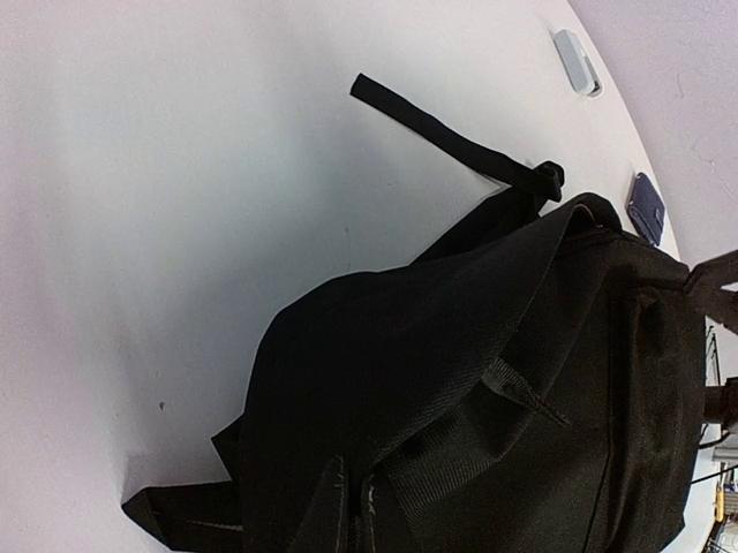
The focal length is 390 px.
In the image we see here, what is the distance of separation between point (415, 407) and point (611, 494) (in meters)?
0.166

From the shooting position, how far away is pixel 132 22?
7.95 inches

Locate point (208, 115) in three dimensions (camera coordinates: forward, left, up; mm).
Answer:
(219, 94, 95)

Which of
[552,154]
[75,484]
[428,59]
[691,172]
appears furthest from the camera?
[691,172]

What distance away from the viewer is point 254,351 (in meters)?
0.209

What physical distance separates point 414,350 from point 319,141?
0.182m

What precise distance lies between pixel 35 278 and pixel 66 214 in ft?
0.127

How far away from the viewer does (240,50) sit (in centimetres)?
23.6

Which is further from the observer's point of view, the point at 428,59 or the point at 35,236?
the point at 428,59

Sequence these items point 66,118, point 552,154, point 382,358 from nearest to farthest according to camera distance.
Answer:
point 382,358 < point 66,118 < point 552,154

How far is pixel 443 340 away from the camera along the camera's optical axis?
0.351 ft

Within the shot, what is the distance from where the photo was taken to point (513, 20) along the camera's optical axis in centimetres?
41.2

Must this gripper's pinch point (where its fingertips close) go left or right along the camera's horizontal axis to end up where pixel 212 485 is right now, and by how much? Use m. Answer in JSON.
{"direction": "left", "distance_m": 0.078}

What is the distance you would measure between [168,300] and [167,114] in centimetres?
11.2

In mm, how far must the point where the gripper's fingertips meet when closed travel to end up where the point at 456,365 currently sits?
37

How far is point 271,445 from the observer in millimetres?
121

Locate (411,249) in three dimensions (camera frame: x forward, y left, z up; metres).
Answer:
(0.267, -0.036, 0.014)

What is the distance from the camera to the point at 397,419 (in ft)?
0.299

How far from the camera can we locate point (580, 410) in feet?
0.555

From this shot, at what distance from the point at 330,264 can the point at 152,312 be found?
0.354 ft

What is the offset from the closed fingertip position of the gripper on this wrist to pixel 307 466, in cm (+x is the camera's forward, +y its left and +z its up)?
(0.7, 1.5, -0.4)

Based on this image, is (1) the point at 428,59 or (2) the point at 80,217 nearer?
(2) the point at 80,217

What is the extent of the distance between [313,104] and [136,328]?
0.183 m

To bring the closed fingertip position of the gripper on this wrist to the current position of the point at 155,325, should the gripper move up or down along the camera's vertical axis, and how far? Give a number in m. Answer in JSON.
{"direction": "up", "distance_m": 0.022}

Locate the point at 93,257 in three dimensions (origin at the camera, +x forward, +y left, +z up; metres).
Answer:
(0.177, 0.142, 0.006)

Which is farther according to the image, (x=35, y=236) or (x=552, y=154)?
(x=552, y=154)

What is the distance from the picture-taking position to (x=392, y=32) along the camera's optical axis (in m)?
0.303
